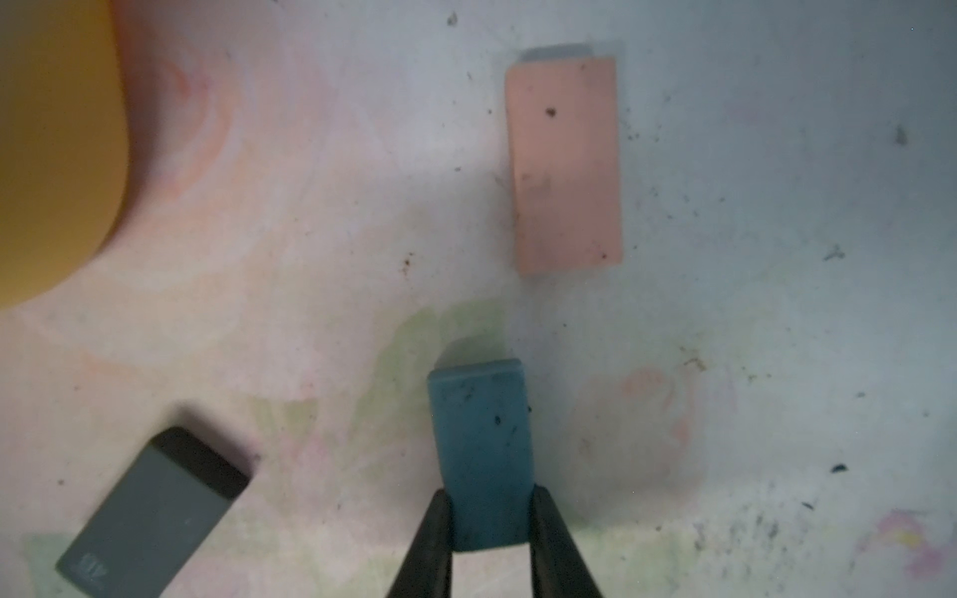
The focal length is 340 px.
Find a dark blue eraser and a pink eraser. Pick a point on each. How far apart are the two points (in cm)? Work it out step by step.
Dark blue eraser: pixel (177, 489), depth ≈ 8.6 cm
Pink eraser: pixel (559, 94), depth ≈ 7.7 cm
Gap in the image plane ≈ 13.1 cm
Depth gap = 8.6 - 7.7 = 0.9 cm
Straight-line distance = √(gap in the image plane² + depth gap²) = √(13.1² + 0.9²) = 13.1 cm
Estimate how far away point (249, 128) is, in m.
0.09
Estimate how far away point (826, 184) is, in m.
0.09
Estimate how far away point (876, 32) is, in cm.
8.7
